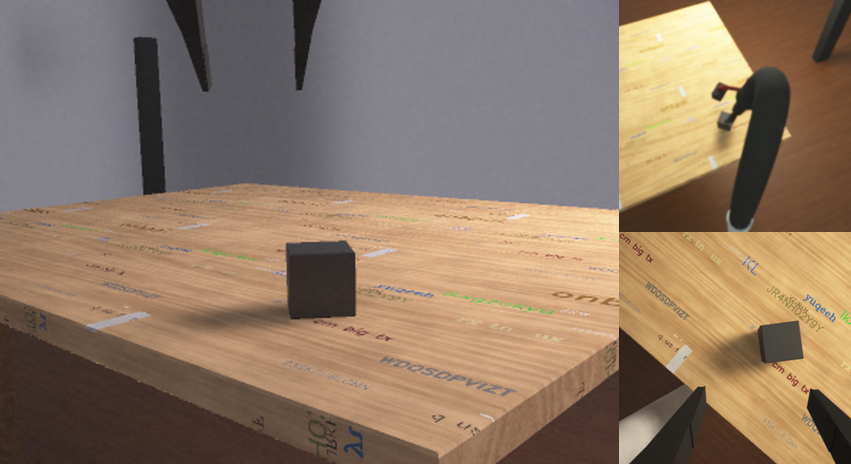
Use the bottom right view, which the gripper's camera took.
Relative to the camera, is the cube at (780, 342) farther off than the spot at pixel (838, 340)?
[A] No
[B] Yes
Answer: [A] No
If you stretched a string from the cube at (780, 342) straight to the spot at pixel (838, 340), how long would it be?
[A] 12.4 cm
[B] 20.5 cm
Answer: [A] 12.4 cm
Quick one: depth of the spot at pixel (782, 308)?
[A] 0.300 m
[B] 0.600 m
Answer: [A] 0.300 m
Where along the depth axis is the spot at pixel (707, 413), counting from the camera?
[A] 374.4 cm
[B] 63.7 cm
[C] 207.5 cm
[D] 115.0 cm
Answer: [D] 115.0 cm
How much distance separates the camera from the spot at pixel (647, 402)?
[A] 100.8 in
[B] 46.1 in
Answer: [B] 46.1 in
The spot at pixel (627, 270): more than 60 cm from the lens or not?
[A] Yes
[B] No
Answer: [B] No
